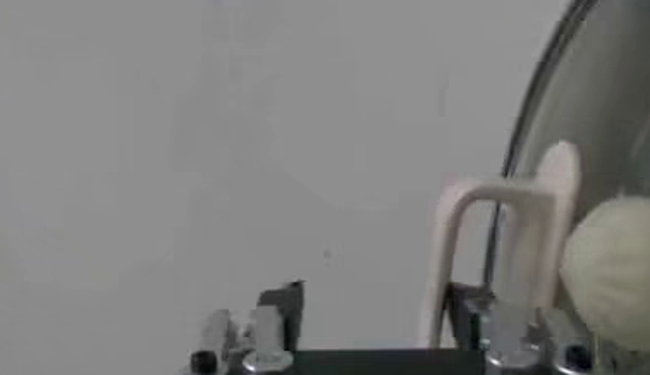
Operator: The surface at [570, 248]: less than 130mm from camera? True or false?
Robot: false
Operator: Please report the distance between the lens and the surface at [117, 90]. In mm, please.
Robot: 536
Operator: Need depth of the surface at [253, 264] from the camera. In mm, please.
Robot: 539
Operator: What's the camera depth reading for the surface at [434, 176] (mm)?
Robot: 522
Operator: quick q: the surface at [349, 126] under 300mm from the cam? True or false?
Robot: false
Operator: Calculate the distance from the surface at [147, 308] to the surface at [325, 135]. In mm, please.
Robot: 239
